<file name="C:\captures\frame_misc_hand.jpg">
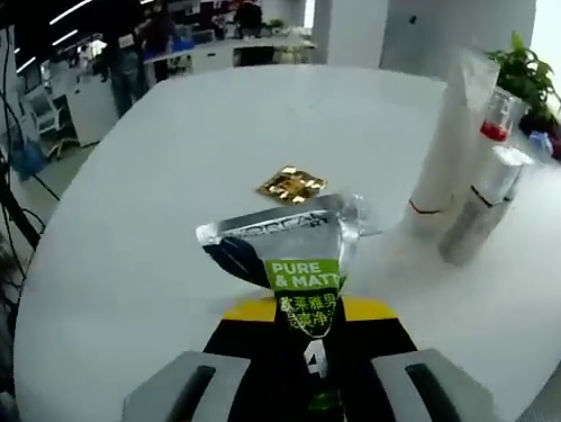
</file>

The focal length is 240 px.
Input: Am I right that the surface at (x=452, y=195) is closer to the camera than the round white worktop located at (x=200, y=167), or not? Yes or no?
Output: Yes.
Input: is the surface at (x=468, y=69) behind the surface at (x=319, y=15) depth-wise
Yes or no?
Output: No.
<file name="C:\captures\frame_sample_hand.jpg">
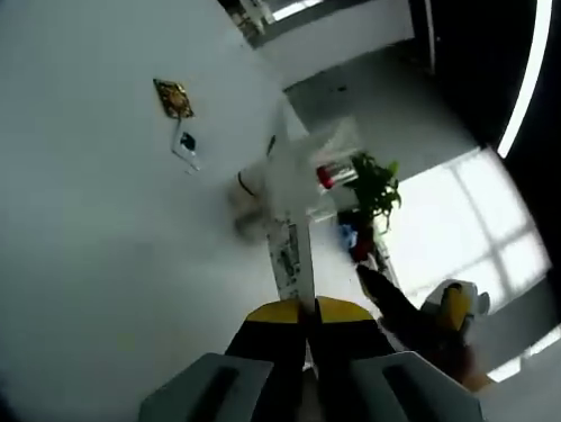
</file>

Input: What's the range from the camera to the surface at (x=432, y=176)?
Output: Roughly 215.7 centimetres.
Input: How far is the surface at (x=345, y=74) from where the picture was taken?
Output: Roughly 297.1 centimetres.
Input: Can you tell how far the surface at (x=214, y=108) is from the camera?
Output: Roughly 37.2 centimetres.
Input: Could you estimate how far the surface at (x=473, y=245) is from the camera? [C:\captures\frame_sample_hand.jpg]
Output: Roughly 176.1 centimetres.
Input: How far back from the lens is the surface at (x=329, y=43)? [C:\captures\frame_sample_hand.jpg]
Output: Roughly 221.4 centimetres.
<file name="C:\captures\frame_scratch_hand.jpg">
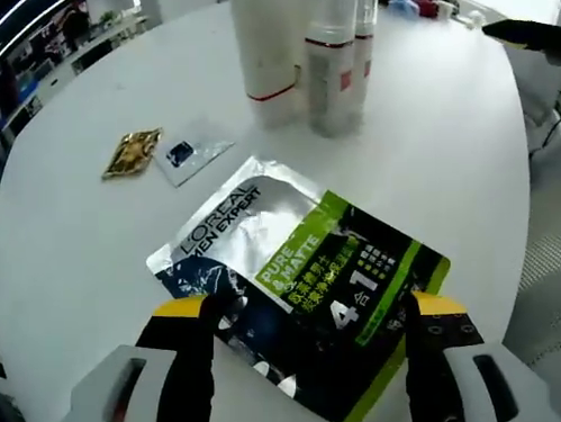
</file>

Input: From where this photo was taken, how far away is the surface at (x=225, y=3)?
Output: Roughly 70.9 centimetres.
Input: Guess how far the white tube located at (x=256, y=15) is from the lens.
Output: Roughly 11.4 centimetres.
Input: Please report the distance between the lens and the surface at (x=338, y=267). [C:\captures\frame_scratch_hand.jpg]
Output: Roughly 12.8 centimetres.
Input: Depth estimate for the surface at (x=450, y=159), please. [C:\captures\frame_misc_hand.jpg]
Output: Roughly 15.8 centimetres.
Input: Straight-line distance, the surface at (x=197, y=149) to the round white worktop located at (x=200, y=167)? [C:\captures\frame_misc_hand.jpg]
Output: Roughly 5.7 centimetres.
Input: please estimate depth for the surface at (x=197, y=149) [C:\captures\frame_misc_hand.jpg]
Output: Roughly 35.7 centimetres.
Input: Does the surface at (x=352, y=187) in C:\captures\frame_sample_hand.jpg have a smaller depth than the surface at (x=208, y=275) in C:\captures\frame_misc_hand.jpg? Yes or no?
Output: No.
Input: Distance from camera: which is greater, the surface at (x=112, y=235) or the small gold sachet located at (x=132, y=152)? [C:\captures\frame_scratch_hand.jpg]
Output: The small gold sachet located at (x=132, y=152).
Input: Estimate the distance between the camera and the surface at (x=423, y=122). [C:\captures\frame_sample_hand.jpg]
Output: Roughly 233.9 centimetres.
